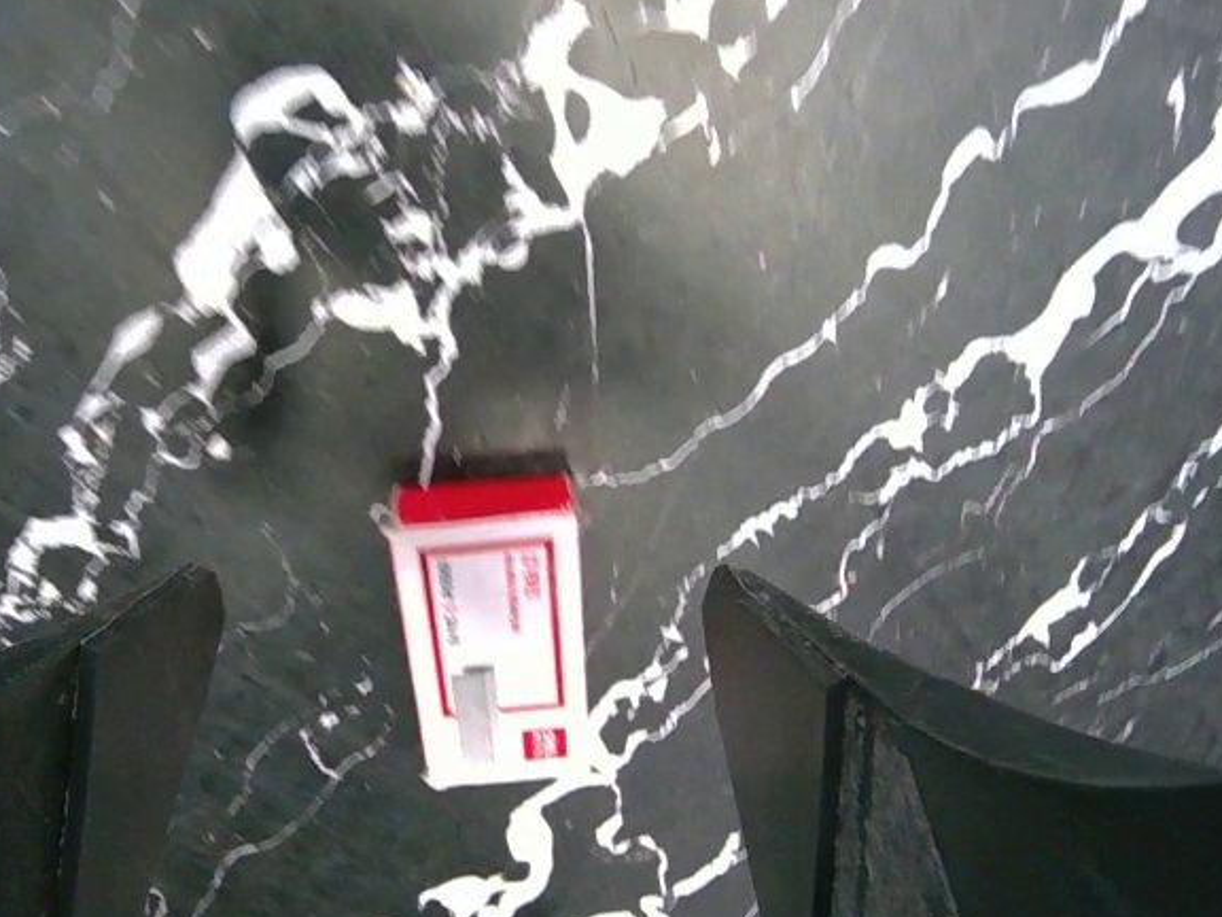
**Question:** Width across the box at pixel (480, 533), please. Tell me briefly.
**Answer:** roughly 1.5 inches

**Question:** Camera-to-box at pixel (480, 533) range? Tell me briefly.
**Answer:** 7.1 inches.

